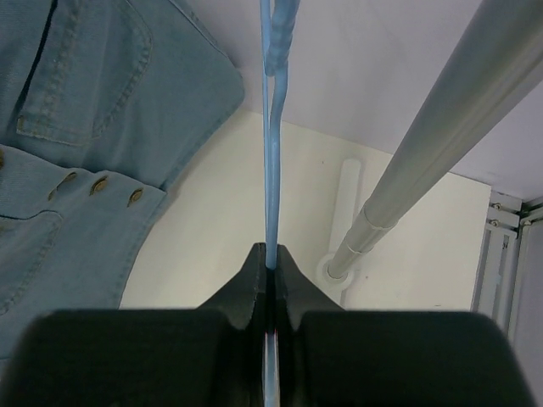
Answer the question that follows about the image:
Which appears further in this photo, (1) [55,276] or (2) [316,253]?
(2) [316,253]

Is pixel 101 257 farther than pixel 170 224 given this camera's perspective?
No

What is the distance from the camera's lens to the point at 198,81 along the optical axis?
0.395 meters

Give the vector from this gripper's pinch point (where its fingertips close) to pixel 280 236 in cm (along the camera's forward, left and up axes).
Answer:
(37.6, -1.0, -2.8)

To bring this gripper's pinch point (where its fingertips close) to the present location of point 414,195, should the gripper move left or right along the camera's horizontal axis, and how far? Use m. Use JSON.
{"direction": "right", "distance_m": 0.061}

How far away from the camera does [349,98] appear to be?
46.1 cm

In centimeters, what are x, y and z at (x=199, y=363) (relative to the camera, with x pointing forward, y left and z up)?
(3.1, 0.7, -1.5)

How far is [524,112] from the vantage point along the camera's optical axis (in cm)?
38.1

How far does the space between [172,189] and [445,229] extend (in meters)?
0.445

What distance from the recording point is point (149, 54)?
31.9 cm

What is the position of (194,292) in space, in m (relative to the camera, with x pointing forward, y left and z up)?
(0.501, 0.121, -0.128)

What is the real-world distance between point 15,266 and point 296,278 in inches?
12.95

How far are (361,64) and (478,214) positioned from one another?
325 mm

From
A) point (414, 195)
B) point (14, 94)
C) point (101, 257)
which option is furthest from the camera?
point (101, 257)

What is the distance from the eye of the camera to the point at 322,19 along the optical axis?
1.148 feet

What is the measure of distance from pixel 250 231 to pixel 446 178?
33.8 cm

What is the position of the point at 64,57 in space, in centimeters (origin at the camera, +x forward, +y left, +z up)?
(23.8, 15.2, 10.9)

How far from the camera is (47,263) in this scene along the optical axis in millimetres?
348

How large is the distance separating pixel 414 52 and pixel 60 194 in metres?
0.380

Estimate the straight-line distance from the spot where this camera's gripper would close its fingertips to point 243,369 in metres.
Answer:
0.094

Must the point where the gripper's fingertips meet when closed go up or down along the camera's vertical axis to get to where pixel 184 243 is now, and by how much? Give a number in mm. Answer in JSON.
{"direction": "down", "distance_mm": 38}

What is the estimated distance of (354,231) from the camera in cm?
23.5

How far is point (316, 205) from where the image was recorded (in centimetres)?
53.9

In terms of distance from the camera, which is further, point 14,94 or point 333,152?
point 333,152

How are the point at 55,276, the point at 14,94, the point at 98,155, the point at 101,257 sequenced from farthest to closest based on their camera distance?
1. the point at 101,257
2. the point at 55,276
3. the point at 98,155
4. the point at 14,94

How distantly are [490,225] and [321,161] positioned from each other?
29.8 cm

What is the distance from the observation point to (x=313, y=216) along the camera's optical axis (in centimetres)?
53.4
